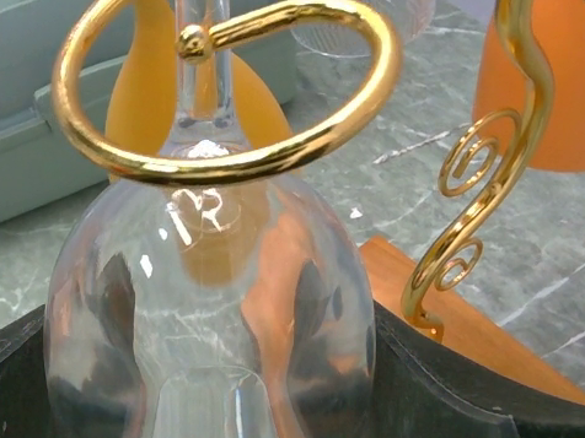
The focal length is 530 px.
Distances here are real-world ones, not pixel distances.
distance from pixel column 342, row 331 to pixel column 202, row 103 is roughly 5 centimetres
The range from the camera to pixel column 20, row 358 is 9 centimetres.
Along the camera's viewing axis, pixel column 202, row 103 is 9 centimetres out.
